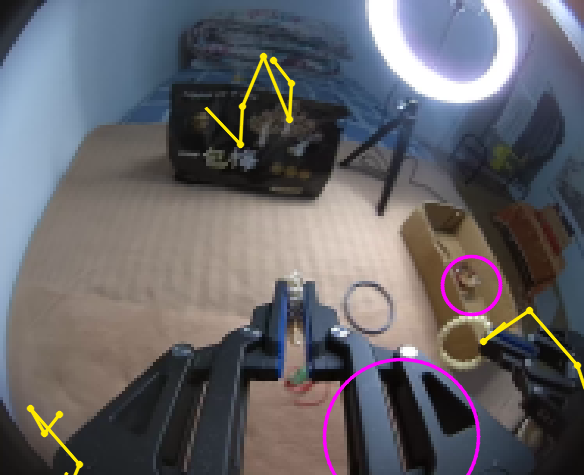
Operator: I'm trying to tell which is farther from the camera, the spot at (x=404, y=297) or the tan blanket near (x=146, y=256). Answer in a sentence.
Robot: As for the spot at (x=404, y=297) and the tan blanket near (x=146, y=256), the farther away is the spot at (x=404, y=297).
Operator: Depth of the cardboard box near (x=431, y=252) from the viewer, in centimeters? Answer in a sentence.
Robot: The photo places the cardboard box near (x=431, y=252) at a depth of 26.8 centimetres.
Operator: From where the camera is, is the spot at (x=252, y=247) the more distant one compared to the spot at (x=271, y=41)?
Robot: No
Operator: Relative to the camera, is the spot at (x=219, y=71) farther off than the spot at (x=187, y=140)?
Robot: Yes
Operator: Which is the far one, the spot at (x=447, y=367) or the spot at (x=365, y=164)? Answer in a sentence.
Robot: As for the spot at (x=447, y=367) and the spot at (x=365, y=164), the farther away is the spot at (x=365, y=164).
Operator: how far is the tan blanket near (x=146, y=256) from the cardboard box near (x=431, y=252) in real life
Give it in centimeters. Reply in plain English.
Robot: Straight-line distance, the cardboard box near (x=431, y=252) to the tan blanket near (x=146, y=256): 36.5 centimetres.
